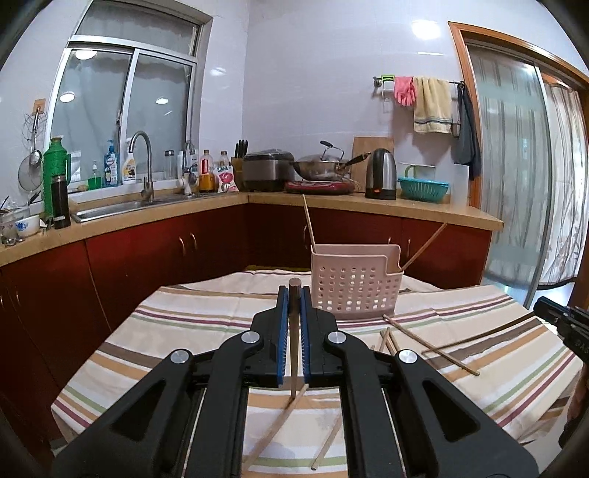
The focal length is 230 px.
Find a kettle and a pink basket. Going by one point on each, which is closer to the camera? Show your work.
Kettle: at (381, 168), depth ≈ 90.9 cm
Pink basket: at (356, 279), depth ≈ 40.7 cm
Compare the depths: 40.7 < 90.9
Answer: pink basket
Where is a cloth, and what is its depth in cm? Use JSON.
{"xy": [432, 113], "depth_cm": 94.9}
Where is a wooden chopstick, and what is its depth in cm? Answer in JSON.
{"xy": [397, 325], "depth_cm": 40.4}
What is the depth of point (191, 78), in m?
1.312
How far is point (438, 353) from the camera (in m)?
0.310
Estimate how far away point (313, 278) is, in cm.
41.7
